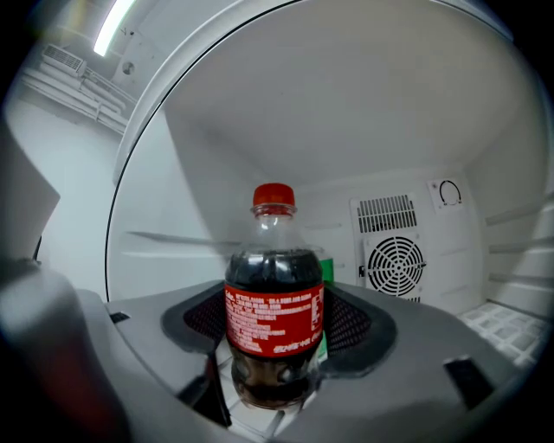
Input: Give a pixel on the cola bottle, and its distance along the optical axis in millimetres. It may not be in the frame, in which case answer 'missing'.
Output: (275, 305), 51 mm
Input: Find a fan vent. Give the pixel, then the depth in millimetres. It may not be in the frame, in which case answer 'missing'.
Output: (396, 265), 130 mm
